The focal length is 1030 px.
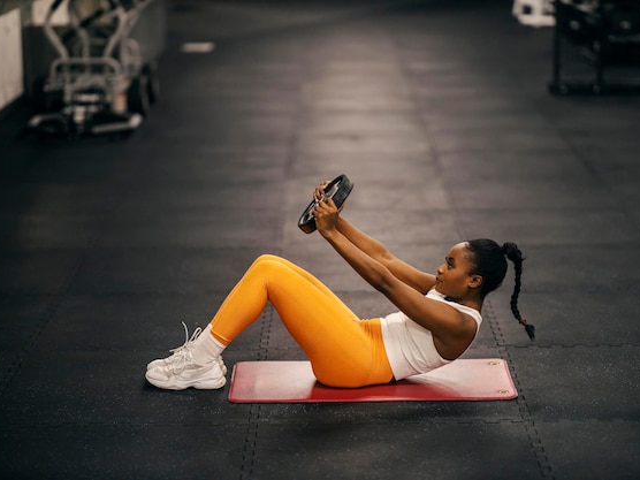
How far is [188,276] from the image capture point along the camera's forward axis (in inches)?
211

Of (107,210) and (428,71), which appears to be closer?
(107,210)

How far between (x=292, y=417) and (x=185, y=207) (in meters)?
2.94

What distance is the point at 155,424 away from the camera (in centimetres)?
381

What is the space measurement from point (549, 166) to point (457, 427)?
3949 mm

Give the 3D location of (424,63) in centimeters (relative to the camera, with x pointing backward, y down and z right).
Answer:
(-1100, -188, 111)

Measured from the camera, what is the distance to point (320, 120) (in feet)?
28.8

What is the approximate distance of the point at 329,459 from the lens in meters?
3.56

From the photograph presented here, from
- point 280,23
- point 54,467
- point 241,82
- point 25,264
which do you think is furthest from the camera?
point 280,23

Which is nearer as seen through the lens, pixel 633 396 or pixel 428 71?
pixel 633 396

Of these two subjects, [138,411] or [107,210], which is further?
[107,210]

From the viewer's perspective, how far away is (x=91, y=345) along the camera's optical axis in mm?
4537

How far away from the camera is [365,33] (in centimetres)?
1292

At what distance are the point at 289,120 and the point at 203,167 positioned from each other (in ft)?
5.05

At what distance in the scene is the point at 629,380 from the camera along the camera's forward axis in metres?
4.15

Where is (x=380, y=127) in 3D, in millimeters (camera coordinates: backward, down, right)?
(-8560, -934, 501)

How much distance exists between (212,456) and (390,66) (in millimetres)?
7853

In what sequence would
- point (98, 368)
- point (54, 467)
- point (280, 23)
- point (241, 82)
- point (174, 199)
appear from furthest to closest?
1. point (280, 23)
2. point (241, 82)
3. point (174, 199)
4. point (98, 368)
5. point (54, 467)

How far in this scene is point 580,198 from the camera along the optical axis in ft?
21.6

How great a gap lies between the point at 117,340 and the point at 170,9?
35.5ft

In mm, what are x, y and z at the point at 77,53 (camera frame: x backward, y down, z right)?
(-9137, -1646, -2139)

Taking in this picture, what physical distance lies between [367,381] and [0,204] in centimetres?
348

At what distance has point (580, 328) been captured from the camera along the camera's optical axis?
4.65 meters
